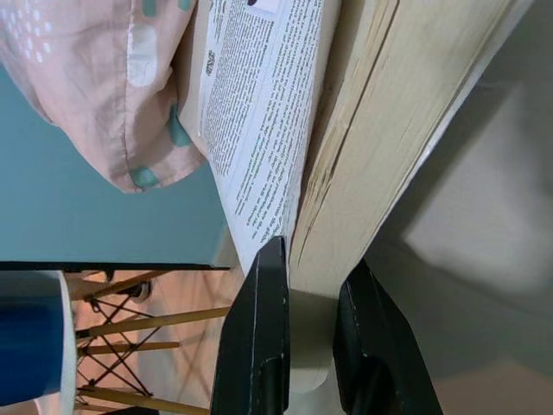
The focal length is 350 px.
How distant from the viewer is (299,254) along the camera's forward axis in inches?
2.95

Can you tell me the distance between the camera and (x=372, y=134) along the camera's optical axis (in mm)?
64

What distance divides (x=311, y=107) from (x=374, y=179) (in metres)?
0.02

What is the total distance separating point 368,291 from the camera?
2.93 inches

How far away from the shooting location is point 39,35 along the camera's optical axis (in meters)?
0.26

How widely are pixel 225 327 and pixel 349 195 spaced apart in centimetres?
3.6

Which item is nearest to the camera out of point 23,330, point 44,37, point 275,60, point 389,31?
point 389,31

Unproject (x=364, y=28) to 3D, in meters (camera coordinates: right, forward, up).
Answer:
(0.015, 0.061, 0.031)

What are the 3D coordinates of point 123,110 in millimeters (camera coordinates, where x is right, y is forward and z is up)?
(-131, 299, 80)

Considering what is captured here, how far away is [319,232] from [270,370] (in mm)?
28

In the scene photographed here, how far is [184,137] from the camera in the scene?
35.4 centimetres

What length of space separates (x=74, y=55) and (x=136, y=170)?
11.7cm

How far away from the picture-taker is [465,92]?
61mm

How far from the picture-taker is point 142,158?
1.136 ft

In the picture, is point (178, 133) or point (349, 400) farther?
point (178, 133)

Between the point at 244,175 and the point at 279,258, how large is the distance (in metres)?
0.07

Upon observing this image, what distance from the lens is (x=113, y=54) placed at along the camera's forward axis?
27.4 cm

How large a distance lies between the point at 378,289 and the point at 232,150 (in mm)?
101

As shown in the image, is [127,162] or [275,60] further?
[127,162]

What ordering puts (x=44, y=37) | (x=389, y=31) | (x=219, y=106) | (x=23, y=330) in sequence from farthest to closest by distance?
(x=23, y=330), (x=44, y=37), (x=219, y=106), (x=389, y=31)

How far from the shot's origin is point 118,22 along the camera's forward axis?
269 millimetres

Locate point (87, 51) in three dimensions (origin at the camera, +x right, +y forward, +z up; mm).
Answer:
(-147, 270, 118)

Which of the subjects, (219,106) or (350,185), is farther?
(219,106)
